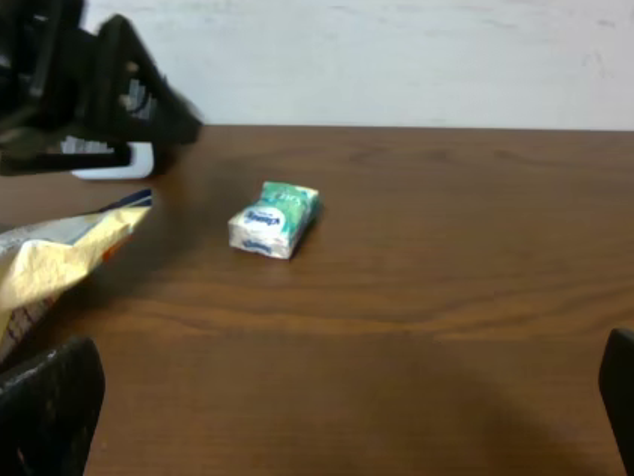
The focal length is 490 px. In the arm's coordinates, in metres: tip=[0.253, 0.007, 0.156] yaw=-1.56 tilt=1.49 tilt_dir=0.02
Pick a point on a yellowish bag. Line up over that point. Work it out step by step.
Yellowish bag: at (3, 288)
Spot straight below the gripper: below the picture
Error right in the picture ~ -0.185 m
Error up in the picture ~ 0.135 m
Picture right, in the arm's axes = (cos(yaw), sin(yaw)) = (cos(-1.56), sin(-1.56)) = (0.011, -1.000)
Picture up, in the arm's axes = (-sin(yaw), cos(yaw)) = (1.000, 0.011)
Move = error right * picture right + error up * picture up = -0.185 * (0.011, -1.000) + 0.135 * (1.000, 0.011) = (0.133, 0.186) m
Goal = tip + move = (0.253, 0.007) + (0.133, 0.186) = (0.386, 0.193) m
Length of the move = sqrt(0.133**2 + 0.186**2) = 0.229 m
Lined up to begin with (within 0.02 m)? 0.229 >= 0.02, so no
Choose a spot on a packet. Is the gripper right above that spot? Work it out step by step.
Packet: at (274, 217)
Spot straight below the gripper: below the picture
Error right in the picture ~ -0.057 m
Error up in the picture ~ 0.250 m
Picture right, in the arm's axes = (cos(yaw), sin(yaw)) = (cos(-1.56), sin(-1.56)) = (0.011, -1.000)
Picture up, in the arm's axes = (-sin(yaw), cos(yaw)) = (1.000, 0.011)
Move = error right * picture right + error up * picture up = -0.057 * (0.011, -1.000) + 0.250 * (1.000, 0.011) = (0.249, 0.060) m
Goal = tip + move = (0.253, 0.007) + (0.249, 0.060) = (0.502, 0.067) m
Length of the move = sqrt(0.249**2 + 0.060**2) = 0.256 m
Lined up (within 0.02 m)? 0.256 >= 0.02, so no
